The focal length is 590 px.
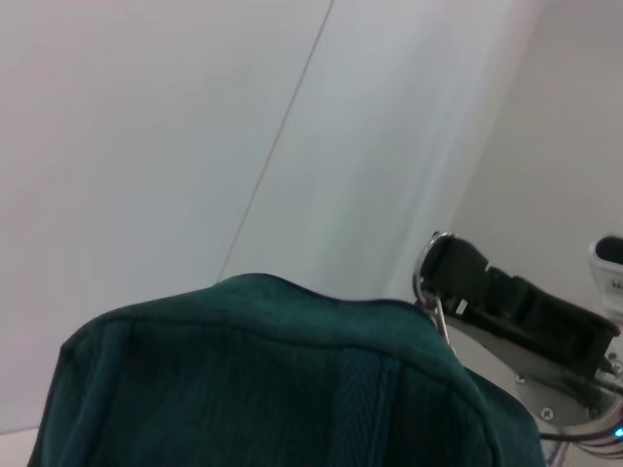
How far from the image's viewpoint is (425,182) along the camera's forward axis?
1.129m

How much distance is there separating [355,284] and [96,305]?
58.6 centimetres

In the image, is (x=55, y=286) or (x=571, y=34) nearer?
(x=55, y=286)

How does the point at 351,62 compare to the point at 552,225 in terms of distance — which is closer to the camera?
the point at 351,62

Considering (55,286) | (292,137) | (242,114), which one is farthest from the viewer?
(292,137)

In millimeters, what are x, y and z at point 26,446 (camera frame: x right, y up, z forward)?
(-204, -154, 438)

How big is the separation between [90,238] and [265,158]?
0.725 feet

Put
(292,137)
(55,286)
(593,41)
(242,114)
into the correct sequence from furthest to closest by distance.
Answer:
(593,41), (292,137), (242,114), (55,286)

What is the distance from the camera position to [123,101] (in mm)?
426

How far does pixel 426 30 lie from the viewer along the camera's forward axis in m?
0.844

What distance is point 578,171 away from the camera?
1391 mm

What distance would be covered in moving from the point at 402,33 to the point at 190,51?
0.402 m

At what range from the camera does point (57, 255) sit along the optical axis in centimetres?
42.9

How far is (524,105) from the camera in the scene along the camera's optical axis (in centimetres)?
140.9

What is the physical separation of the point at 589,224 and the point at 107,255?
1230mm

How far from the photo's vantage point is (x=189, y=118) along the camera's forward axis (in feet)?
1.615

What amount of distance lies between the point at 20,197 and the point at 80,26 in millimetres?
115

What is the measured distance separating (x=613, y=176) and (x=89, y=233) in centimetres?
127.5

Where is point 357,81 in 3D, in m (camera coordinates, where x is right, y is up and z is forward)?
(0.064, 0.189, 0.725)

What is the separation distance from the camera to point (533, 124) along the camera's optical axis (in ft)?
4.614

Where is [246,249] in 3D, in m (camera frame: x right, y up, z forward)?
(-0.064, -0.015, 0.653)

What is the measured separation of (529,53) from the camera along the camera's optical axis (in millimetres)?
1398

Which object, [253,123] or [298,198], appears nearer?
[253,123]
